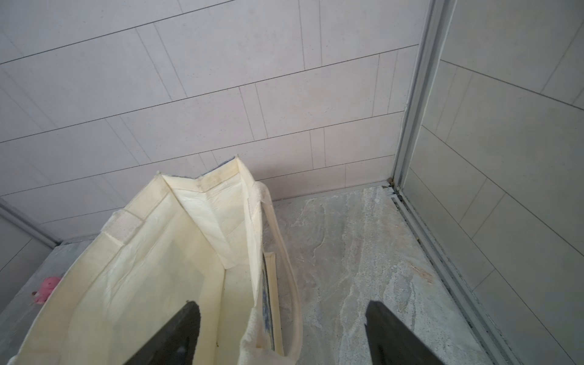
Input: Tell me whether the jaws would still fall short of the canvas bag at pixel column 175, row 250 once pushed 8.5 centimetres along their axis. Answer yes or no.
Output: yes
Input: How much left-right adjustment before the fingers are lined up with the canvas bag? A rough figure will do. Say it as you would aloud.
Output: left: nineteen centimetres
